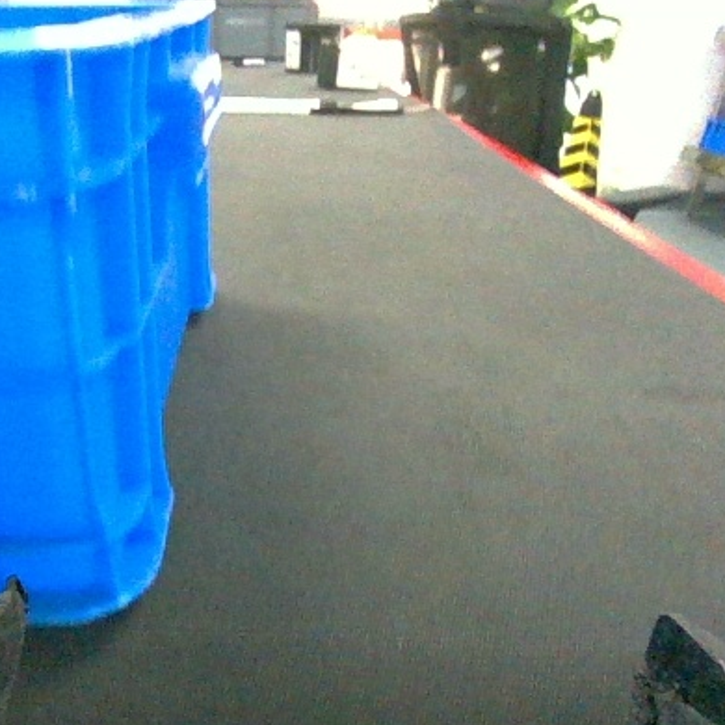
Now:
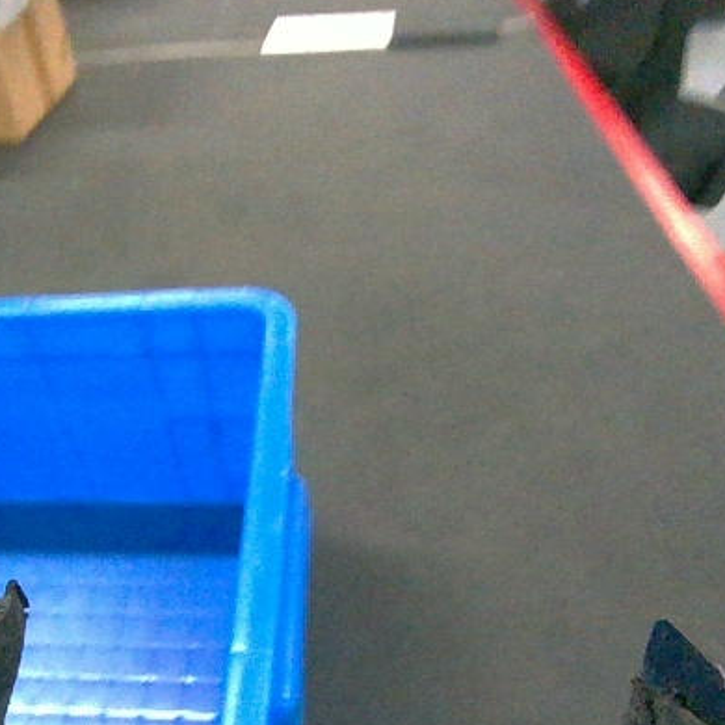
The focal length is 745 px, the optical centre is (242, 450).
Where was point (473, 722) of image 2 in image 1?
[378, 385]
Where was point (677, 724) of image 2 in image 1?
on the gripper
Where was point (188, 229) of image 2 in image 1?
hidden
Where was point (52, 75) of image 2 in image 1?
hidden
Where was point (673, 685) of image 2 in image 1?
on the gripper
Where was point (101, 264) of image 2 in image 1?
hidden
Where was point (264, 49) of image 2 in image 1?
hidden
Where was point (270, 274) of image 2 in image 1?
hidden
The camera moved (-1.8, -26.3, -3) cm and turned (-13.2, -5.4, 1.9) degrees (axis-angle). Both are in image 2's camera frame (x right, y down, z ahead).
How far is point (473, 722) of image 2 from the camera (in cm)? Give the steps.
Match in image 1: (378, 385)
Lens distortion: small
With the camera's turn undone = (378, 385) rotated by (13.2, 5.4, -1.9) degrees = (456, 195)
Parallax in y = 195 - 722 = -527 px
Pixels from centre = 195 - 450 = -255 px
Depth = (focal length × move down - pixels from centre × move ahead) / parallax = (745 × (-26.3) - (-255) × (-3)) / (-527) = (-19593.5 - 765) / (-527) = -20358.5 / (-527) = 38.6 cm
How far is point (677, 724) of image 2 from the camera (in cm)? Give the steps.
Match in image 1: it moves with the camera, so can't triangulate
Depth ≈ 9.1 cm
